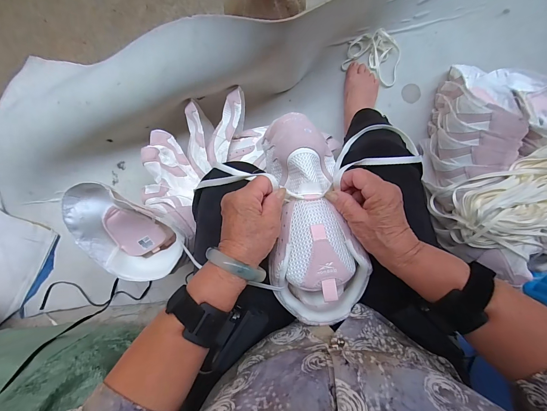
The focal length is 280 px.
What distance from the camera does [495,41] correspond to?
0.714m

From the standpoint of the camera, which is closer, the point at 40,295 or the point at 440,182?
the point at 440,182

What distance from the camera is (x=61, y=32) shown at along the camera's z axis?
2.804 ft

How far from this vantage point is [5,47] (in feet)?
2.816

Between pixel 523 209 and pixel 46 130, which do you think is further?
pixel 46 130

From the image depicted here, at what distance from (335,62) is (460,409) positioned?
0.761m

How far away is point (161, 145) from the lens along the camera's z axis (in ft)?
2.253

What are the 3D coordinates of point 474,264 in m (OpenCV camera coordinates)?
(0.200, 0.058, 0.275)

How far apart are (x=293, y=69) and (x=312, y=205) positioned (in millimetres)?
489

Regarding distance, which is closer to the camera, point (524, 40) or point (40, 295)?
point (524, 40)

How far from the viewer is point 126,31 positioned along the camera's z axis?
2.675ft

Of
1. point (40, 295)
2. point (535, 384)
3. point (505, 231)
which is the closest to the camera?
point (535, 384)

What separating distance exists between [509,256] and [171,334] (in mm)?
611

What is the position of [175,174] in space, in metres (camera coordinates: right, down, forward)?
(-0.230, -0.071, 0.648)

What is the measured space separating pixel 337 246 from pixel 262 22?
1.399 ft

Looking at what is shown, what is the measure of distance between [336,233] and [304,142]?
0.118 meters

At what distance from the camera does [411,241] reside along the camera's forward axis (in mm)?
285

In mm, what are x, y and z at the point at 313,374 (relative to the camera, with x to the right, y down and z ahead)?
(31, 132, 217)

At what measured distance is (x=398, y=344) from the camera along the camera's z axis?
30.3cm

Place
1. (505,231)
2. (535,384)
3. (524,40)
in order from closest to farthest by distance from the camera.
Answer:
(535,384) → (505,231) → (524,40)

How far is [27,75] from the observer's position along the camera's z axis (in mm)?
820

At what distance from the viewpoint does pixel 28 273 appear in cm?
84.1

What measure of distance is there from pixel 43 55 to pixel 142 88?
1.728 ft
